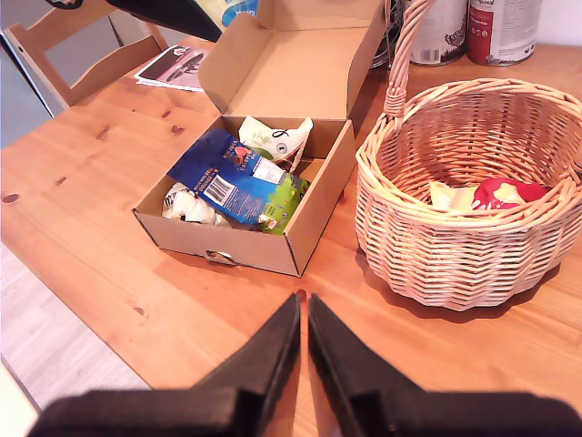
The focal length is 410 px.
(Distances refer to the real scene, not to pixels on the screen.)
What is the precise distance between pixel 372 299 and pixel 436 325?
0.062m

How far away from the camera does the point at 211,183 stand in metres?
0.456

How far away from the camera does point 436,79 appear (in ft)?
2.137

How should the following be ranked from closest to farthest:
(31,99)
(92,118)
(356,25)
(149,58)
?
(356,25) < (92,118) < (149,58) < (31,99)

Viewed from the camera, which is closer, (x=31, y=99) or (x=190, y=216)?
(x=190, y=216)

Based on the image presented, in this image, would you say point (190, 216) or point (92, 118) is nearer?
point (190, 216)

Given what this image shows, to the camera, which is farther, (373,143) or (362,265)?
(362,265)

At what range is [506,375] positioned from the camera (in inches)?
12.64

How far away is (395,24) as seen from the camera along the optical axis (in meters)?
0.669

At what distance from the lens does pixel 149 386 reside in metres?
0.380

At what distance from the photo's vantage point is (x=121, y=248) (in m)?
0.525

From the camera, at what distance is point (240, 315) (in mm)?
414

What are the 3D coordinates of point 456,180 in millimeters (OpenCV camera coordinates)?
(181, -45, 467)

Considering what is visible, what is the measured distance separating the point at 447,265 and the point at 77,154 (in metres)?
0.673

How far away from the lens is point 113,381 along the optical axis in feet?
1.284

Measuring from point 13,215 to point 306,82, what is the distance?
1.611ft

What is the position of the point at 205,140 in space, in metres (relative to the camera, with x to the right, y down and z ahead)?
(-0.108, -0.095, 0.490)

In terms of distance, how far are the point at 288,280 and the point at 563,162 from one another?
287 millimetres

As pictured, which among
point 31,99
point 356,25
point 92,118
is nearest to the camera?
point 356,25

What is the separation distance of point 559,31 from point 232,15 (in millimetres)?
607

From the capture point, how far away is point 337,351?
0.303 ft

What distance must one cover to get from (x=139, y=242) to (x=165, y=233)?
76 millimetres

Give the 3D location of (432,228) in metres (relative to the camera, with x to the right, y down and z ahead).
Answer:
(0.096, 0.005, 0.293)
